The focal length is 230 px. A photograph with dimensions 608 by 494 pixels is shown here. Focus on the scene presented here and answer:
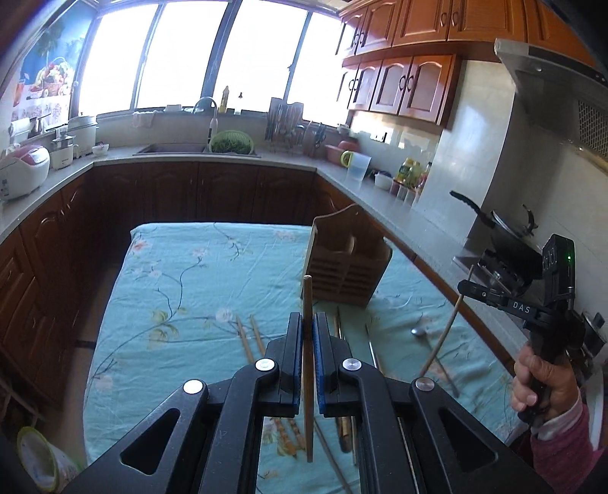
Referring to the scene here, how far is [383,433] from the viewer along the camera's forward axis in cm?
4.9

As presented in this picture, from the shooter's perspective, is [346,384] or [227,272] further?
[227,272]

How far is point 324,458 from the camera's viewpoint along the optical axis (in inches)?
9.15

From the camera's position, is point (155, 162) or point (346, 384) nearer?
point (346, 384)

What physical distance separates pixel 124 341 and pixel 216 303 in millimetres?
191

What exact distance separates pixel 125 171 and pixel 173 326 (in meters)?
1.171

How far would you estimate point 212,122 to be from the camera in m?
1.373

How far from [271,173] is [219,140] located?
55.5cm

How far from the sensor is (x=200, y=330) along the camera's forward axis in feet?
1.186

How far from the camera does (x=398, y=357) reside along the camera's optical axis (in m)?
0.398

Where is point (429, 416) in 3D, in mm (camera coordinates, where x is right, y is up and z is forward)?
(37, -47, 53)

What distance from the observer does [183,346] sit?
326mm

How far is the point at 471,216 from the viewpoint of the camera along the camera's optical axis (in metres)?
0.828

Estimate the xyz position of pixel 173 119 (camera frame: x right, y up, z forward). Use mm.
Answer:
(-955, 1002, 1305)

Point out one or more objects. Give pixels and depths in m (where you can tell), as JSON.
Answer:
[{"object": "wooden slatted utensil holder", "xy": [344, 262], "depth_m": 0.427}, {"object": "wok", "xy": [505, 228]}, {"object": "teal flowered tablecloth", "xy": [182, 281], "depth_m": 0.437}, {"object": "grey counter", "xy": [266, 162], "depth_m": 1.204}, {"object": "wooden chopstick", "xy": [307, 300]}]

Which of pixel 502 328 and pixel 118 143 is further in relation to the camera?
pixel 118 143

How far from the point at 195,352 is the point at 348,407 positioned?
33.2cm

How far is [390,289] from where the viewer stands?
1.838 ft
